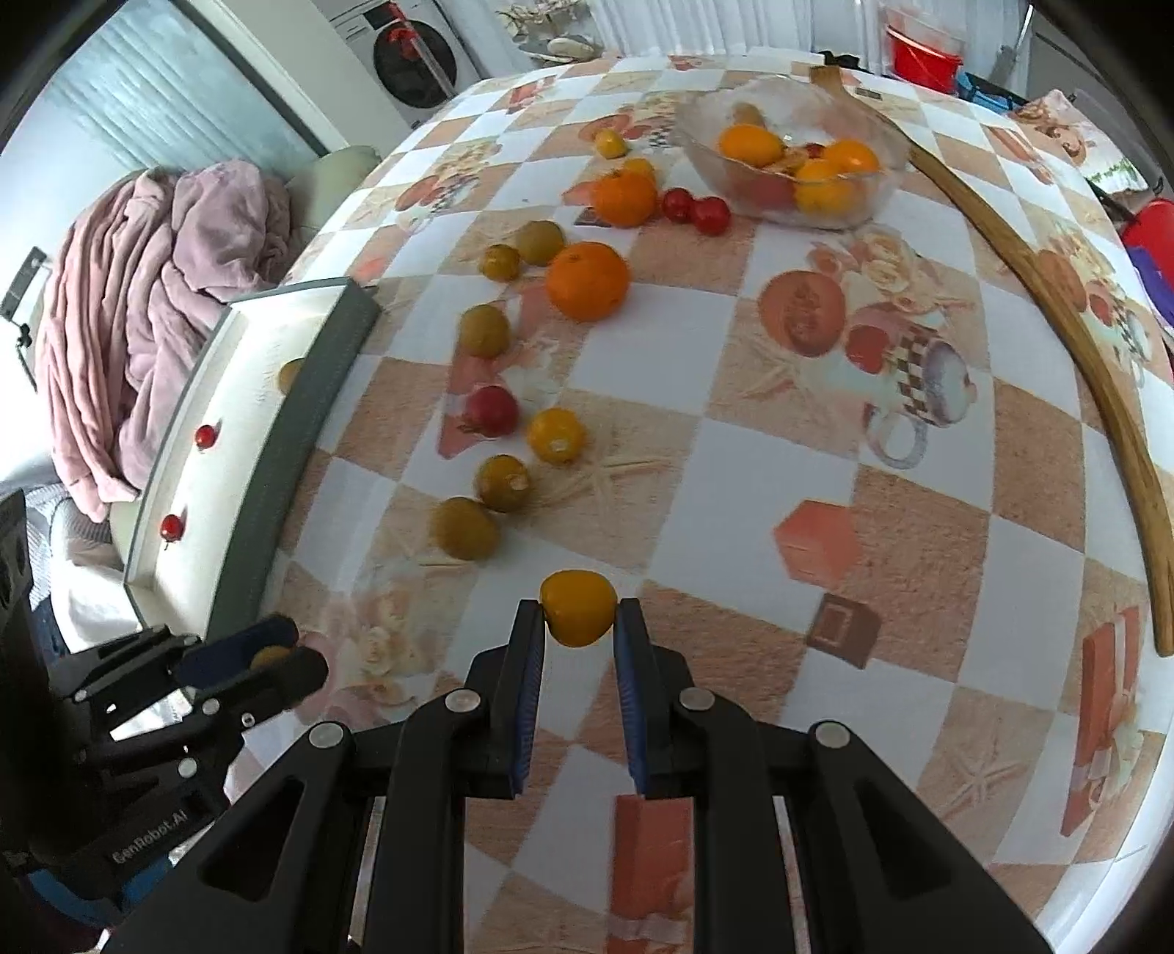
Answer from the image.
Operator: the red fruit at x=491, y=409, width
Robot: 2.3 cm
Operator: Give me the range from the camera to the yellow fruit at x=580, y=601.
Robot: 11.6 cm
